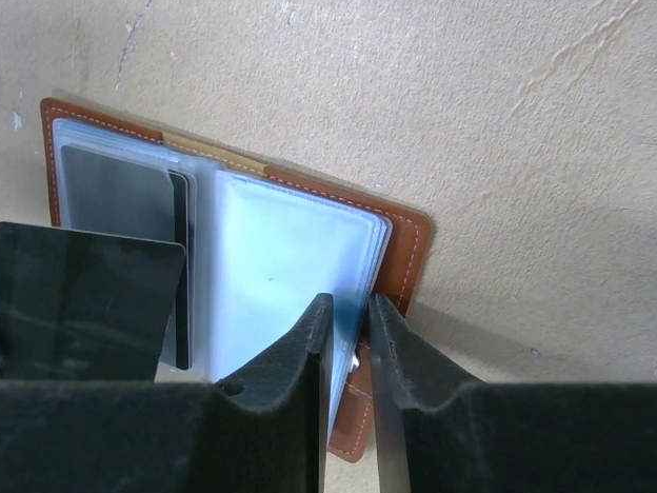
Need depth of the black credit card located at column 81, row 300 from the camera.
A: 9.4 cm
B: 25.3 cm
C: 15.4 cm
Answer:
C
What's the depth to pixel column 430, row 369?
A: 8.2 cm
B: 39.2 cm
C: 18.0 cm
Answer:
A
Pixel column 264, row 43 — depth?
A: 9.9 cm
B: 29.5 cm
C: 14.2 cm
D: 20.5 cm
Answer:
C
What depth would a depth sensor at the camera report for pixel column 1, row 73?
A: 12.1 cm
B: 19.6 cm
Answer:
B
If I drew a straight line from pixel column 264, row 43 to the black credit card located at column 81, row 300, how long would it be?
A: 5.2 cm
B: 10.2 cm
Answer:
B
From the camera's point of view, which is nearer: pixel column 601, row 218 or pixel column 45, row 264?
A: pixel column 45, row 264
B: pixel column 601, row 218
Answer:
B
Tell me how far it is between pixel column 1, row 73 and pixel column 45, row 264.
A: 10.2 cm
B: 17.0 cm
C: 28.6 cm
Answer:
A
What's the range from the camera to pixel column 652, row 264?
A: 11.6 cm
B: 7.9 cm
Answer:
A
